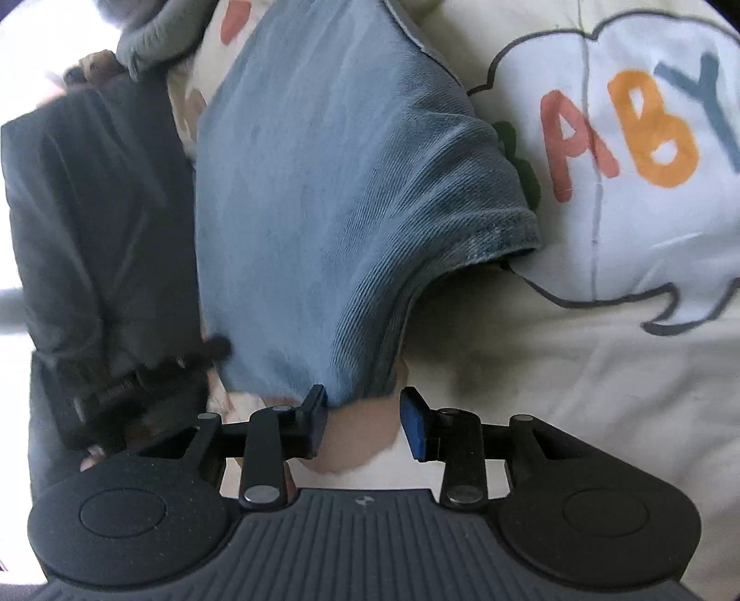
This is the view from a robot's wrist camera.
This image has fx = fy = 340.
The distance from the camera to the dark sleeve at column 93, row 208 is 43.8 cm.
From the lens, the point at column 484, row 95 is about 13.3 cm away.
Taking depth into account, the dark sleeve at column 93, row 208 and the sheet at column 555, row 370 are 67.6 cm apart.
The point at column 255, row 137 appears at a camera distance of 21.3 cm.
